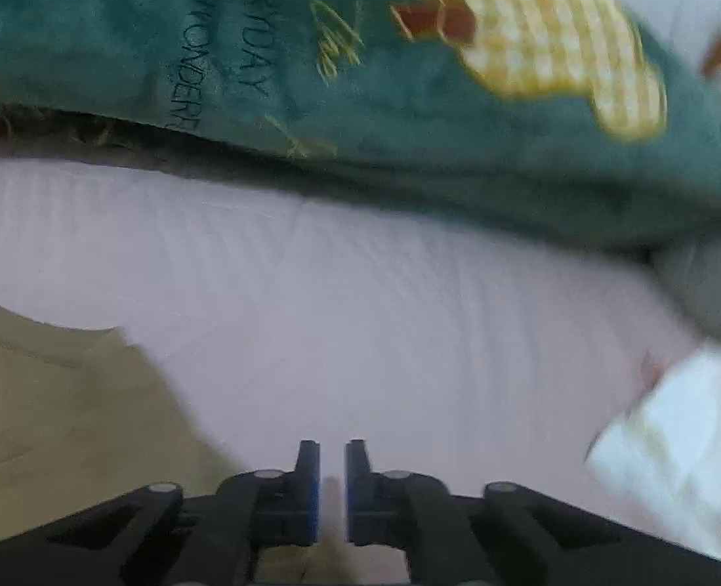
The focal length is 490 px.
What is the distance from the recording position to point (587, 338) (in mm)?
384

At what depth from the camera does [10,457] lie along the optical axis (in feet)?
0.499

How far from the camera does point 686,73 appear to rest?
0.387 meters

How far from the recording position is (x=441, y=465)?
0.238 m

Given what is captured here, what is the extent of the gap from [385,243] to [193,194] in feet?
0.531

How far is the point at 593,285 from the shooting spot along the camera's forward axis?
1.550ft

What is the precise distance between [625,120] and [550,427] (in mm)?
283

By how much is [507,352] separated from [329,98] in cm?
22.6

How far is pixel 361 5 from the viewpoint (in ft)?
1.063

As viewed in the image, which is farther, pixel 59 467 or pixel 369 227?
pixel 369 227

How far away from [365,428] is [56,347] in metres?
0.161

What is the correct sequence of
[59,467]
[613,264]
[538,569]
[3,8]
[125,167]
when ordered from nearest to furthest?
[538,569], [59,467], [3,8], [125,167], [613,264]

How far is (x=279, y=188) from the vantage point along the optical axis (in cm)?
41.4

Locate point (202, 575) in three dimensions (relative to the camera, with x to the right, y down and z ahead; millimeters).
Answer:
(-22, 39, 56)

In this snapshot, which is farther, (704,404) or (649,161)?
(649,161)

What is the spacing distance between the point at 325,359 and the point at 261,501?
190mm

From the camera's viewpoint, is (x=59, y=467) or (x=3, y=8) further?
(x=3, y=8)

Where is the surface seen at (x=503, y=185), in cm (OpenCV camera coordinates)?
(13.5, -10.3, 44.0)

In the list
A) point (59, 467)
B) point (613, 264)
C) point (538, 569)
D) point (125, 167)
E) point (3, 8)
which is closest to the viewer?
point (538, 569)

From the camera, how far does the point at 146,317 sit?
0.257m

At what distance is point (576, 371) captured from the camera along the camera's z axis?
1.118 ft

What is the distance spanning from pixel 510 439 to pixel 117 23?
1.256 feet

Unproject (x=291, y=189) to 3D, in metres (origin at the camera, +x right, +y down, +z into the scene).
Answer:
(-0.060, -0.091, 0.418)
